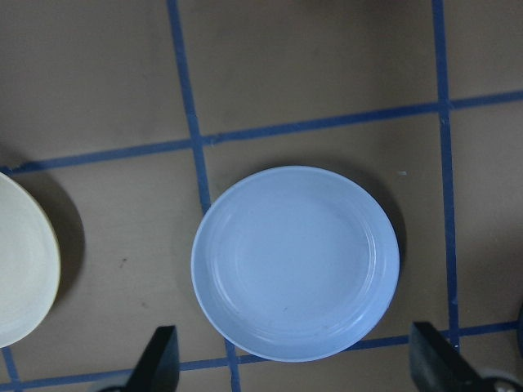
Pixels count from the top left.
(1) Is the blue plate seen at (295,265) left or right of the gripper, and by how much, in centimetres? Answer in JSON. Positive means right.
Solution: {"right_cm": 2.0}
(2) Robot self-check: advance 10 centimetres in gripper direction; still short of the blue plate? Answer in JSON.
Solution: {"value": true}
